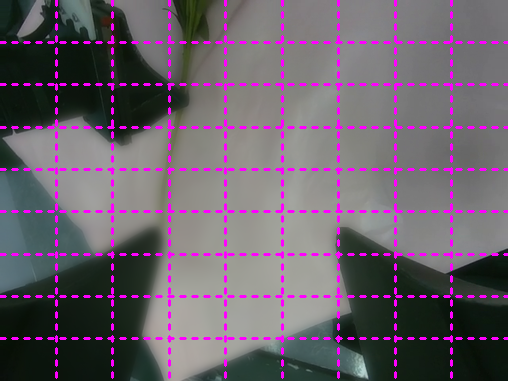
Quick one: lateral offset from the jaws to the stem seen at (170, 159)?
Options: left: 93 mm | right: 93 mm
left: 93 mm
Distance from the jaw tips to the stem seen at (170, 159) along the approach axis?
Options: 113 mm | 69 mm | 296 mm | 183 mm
183 mm
